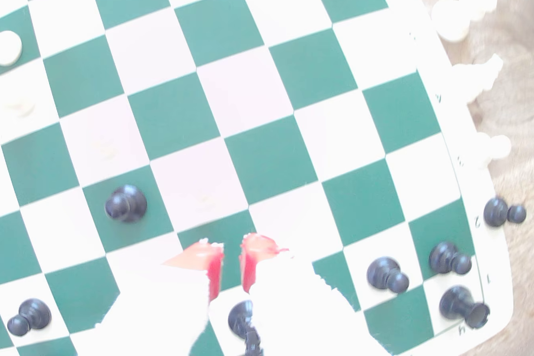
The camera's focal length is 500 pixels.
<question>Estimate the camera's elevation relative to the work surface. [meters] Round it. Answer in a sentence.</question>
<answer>The lens's height over the work surface is 0.24m.</answer>
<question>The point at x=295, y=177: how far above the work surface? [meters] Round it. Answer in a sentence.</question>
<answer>Relative to the work surface, the height of the point at x=295, y=177 is 0.00m.</answer>
